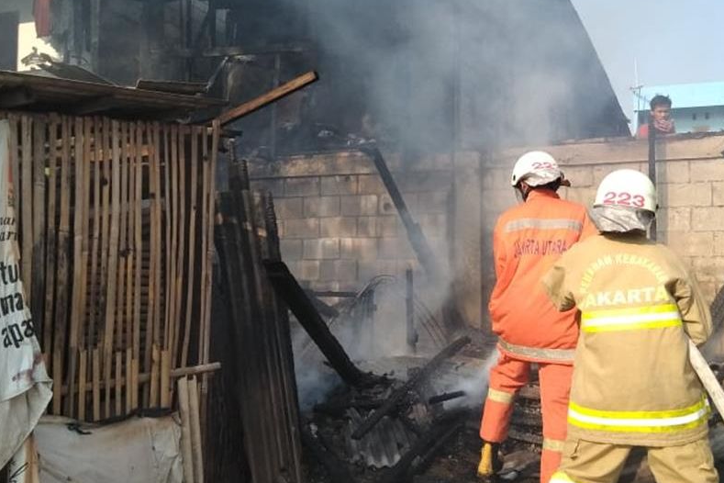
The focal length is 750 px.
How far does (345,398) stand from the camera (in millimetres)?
6197

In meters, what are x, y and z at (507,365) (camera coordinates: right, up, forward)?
(0.91, -0.76, 4.62)

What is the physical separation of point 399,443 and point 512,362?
1.50 m

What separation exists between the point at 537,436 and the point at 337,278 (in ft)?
15.6

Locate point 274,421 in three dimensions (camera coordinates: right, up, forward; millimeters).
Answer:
(-579, -1207, 5209)

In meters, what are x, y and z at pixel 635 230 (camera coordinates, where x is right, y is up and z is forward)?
(1.26, 0.05, 3.36)

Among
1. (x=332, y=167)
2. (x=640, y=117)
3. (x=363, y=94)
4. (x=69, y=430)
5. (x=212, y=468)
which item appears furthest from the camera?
(x=640, y=117)

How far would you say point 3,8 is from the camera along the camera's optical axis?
51.0ft

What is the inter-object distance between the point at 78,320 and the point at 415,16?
27.9ft

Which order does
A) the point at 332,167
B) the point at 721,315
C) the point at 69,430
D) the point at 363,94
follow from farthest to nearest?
the point at 363,94
the point at 332,167
the point at 721,315
the point at 69,430

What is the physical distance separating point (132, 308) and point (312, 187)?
19.3 feet

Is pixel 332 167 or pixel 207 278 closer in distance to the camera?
pixel 207 278

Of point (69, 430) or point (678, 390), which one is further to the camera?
point (69, 430)

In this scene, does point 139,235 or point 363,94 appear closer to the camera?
point 139,235

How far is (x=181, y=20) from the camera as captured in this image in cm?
1402

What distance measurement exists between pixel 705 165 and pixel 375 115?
5.30 m

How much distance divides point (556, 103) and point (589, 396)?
11042 mm

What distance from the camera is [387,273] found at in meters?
9.70

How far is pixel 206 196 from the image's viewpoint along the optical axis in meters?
4.78

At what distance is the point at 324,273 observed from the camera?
1017 centimetres

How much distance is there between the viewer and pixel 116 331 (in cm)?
440

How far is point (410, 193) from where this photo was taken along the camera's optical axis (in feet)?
31.7

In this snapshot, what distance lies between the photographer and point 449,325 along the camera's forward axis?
9.32m
